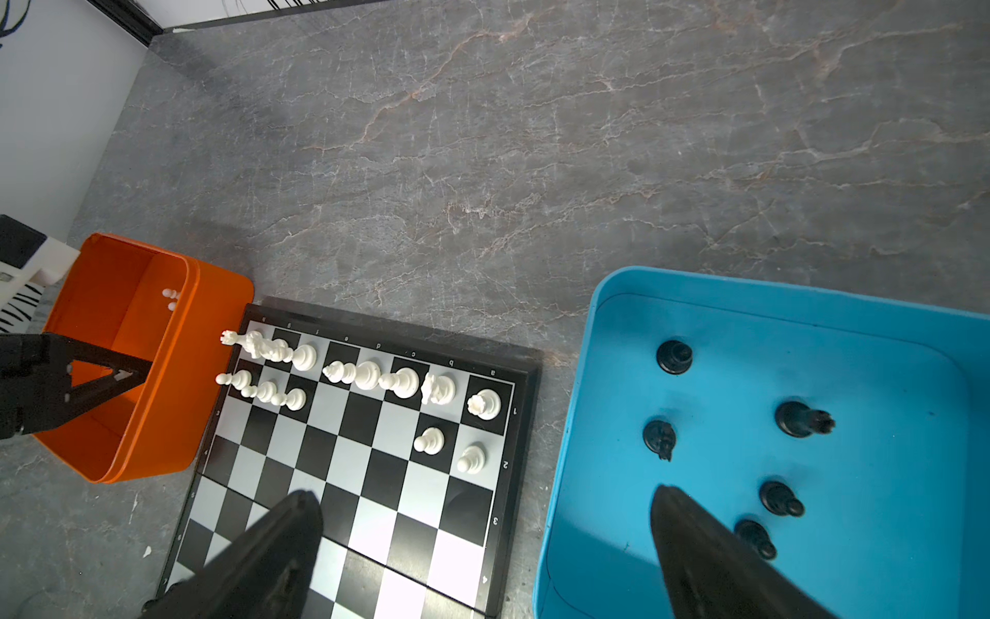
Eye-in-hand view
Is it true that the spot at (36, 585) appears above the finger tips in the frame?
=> nope
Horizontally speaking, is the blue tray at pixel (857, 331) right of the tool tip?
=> yep
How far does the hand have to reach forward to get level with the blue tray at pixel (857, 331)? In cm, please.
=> 9.9 cm
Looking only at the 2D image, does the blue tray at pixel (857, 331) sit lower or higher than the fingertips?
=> higher
